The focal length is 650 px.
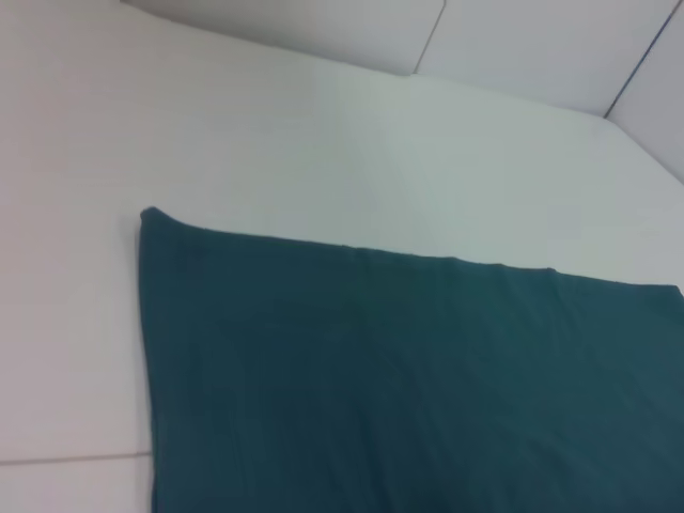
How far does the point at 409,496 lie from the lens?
36.4 cm

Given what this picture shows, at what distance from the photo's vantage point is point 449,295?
530 millimetres

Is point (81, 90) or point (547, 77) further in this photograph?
point (547, 77)

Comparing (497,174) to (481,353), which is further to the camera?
(497,174)

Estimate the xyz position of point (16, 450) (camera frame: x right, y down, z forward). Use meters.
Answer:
(-0.150, 0.090, 0.310)

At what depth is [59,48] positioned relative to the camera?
624 millimetres

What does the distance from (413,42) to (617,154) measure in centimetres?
35.2

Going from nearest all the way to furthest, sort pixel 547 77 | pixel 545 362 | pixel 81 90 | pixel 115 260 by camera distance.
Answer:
1. pixel 115 260
2. pixel 545 362
3. pixel 81 90
4. pixel 547 77

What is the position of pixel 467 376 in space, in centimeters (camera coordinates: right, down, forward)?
(9.4, 8.2, 46.2)

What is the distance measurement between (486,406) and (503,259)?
0.672ft

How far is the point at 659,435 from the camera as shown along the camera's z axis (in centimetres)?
48.6

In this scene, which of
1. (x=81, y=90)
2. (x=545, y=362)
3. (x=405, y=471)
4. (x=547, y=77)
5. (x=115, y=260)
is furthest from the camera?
(x=547, y=77)

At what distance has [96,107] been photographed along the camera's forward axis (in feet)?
1.865

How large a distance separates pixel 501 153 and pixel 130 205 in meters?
0.503

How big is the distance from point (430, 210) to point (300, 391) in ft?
0.981

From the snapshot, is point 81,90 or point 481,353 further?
point 81,90

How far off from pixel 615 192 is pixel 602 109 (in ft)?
1.010

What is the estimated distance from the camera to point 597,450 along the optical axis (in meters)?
0.450

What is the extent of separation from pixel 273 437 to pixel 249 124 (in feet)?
1.208

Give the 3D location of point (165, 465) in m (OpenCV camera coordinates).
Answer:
(-0.085, 0.103, 0.328)

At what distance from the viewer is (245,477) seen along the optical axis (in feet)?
1.110

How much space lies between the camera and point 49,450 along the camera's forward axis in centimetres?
31.6

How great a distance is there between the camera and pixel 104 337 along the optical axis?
380 millimetres
